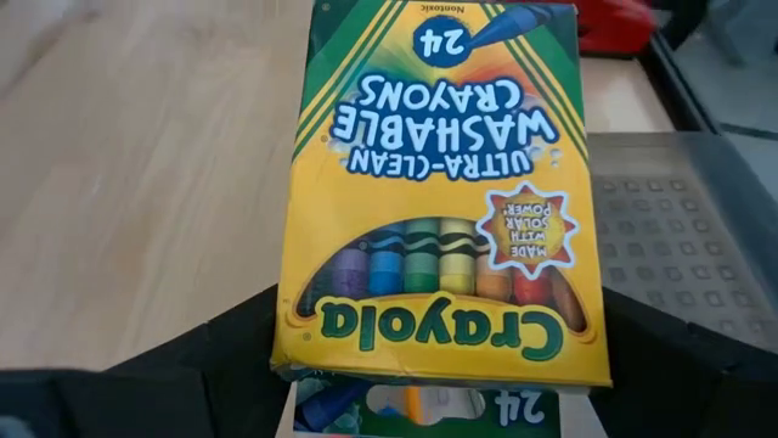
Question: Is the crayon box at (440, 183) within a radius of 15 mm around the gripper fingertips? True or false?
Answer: false

